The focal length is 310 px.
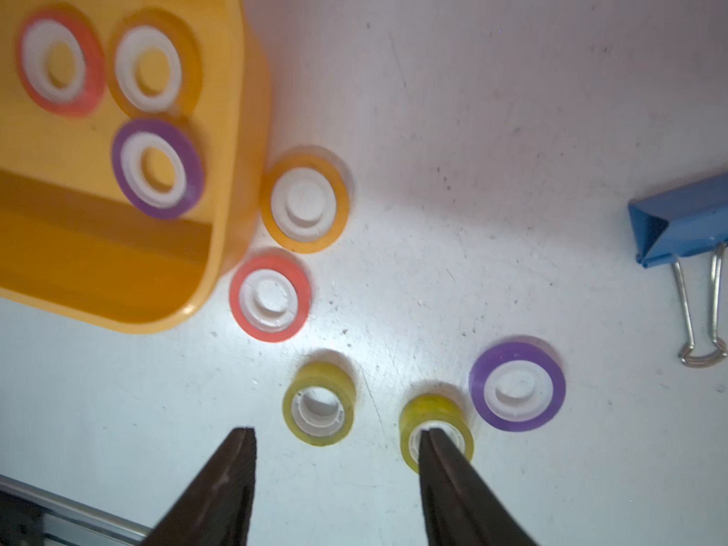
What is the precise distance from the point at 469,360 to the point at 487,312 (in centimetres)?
3.2

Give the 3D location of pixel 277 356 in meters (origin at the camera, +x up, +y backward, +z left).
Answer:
(-0.055, -0.215, 0.063)

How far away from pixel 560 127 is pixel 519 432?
0.179 metres

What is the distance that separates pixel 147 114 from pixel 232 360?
15.9 cm

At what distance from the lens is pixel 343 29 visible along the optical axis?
0.167m

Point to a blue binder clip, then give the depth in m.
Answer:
(700, 222), 0.157 m

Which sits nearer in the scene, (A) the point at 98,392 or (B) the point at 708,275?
(B) the point at 708,275

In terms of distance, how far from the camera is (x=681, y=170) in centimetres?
17.2

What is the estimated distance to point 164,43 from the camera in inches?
6.68

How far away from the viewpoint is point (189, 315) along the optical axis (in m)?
0.142

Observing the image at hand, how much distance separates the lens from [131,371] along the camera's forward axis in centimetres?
22.7

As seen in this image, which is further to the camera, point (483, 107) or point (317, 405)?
point (317, 405)

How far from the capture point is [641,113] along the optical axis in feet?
0.548

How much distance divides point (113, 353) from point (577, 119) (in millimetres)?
339

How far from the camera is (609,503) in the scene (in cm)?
21.9

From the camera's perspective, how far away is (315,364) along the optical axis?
0.210 meters

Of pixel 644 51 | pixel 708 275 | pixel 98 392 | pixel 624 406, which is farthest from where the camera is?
pixel 98 392

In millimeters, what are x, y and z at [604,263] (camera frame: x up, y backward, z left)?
(5, -185, -138)

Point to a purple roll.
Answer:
(517, 384)
